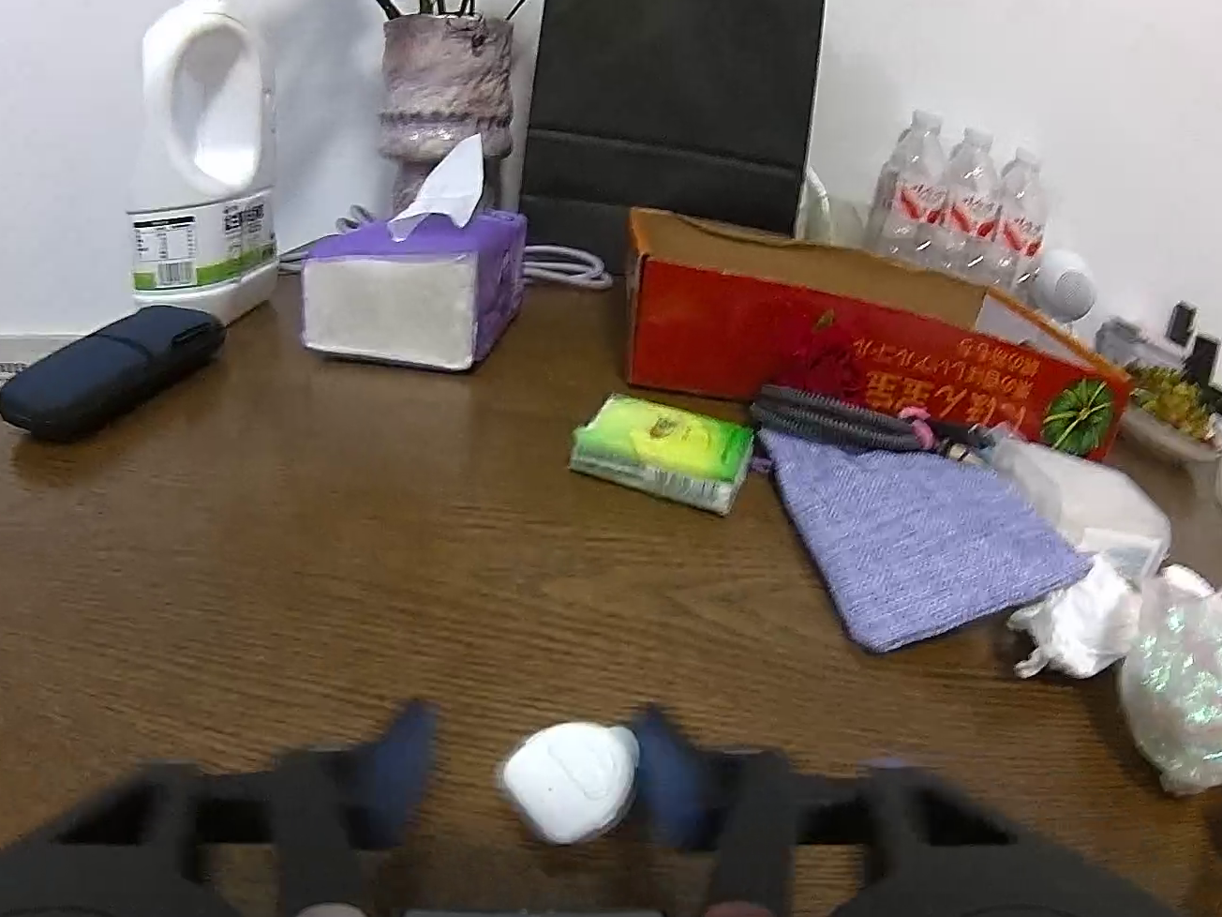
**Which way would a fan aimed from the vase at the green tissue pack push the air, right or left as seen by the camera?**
right

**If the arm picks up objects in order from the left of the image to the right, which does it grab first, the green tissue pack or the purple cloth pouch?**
the green tissue pack

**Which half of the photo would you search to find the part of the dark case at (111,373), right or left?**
left

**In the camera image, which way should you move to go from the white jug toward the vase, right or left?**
right

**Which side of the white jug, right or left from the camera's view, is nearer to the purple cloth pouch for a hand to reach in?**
right

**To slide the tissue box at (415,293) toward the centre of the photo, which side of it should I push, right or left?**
left

